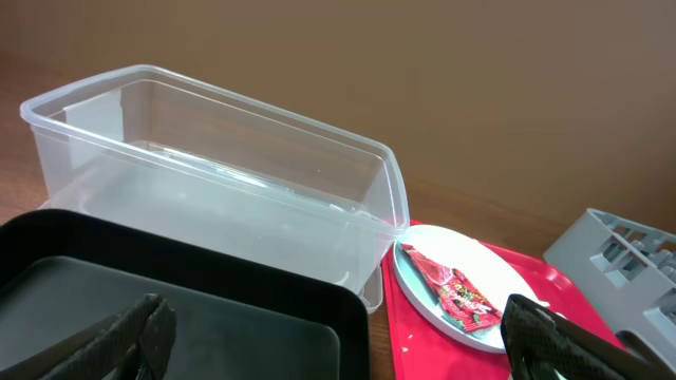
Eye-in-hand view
If x were measured rightward from the left edge, which of the red wrapper and the image centre would have the higher x, the centre or the object?
Answer:
the object
If you had to point to where the red wrapper is, would you point left or right of centre?
Answer:
right
